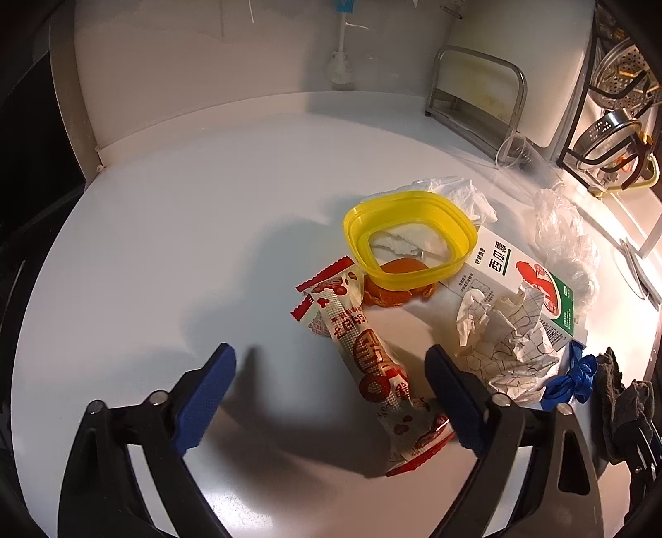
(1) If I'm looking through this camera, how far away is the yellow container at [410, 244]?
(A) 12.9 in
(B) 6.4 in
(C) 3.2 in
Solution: B
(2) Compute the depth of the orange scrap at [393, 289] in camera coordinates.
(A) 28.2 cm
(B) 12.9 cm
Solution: B
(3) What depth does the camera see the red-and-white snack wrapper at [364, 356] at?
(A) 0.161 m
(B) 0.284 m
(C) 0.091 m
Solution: C
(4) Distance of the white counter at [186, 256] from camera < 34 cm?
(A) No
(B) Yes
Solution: B
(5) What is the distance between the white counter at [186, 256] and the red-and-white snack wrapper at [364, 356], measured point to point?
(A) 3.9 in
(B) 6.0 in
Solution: B
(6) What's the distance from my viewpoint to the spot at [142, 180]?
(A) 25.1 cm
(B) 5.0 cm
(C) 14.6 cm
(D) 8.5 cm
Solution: A
